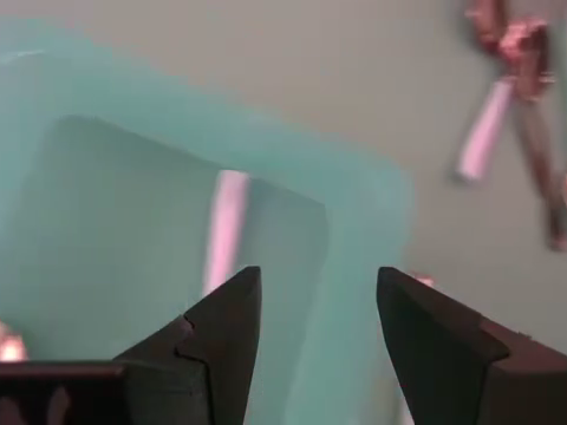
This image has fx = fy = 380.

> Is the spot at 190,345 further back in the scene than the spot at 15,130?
No
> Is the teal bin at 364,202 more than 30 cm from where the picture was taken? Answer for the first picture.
No
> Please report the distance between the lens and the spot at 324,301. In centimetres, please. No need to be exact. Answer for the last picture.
About 23 cm
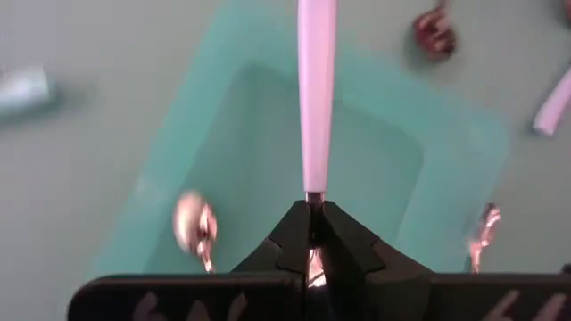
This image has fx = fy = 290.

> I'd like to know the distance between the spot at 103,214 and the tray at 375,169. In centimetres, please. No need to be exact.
About 20 cm
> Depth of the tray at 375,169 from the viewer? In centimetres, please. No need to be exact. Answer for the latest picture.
About 23 cm
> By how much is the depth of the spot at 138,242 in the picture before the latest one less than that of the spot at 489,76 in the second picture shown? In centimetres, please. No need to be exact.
4 cm
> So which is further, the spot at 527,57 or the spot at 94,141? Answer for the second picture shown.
The spot at 527,57
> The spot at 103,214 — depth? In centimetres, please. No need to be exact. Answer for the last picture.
About 20 cm
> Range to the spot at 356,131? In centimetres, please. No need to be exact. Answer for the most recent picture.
About 23 cm
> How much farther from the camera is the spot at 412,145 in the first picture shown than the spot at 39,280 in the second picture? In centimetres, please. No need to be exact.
7 cm
